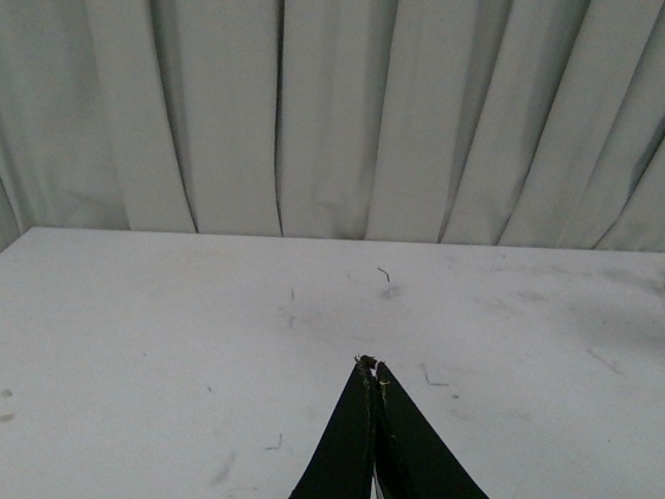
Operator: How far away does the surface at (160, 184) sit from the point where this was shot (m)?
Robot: 0.627 m.
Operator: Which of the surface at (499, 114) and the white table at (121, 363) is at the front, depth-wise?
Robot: The white table at (121, 363).
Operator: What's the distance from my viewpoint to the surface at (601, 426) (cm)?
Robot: 42.6 cm.
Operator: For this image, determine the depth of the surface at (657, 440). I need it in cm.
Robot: 41.6 cm.
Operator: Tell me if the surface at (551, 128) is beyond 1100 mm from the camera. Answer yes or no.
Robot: No.
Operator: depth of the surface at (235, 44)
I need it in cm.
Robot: 52.0 cm.
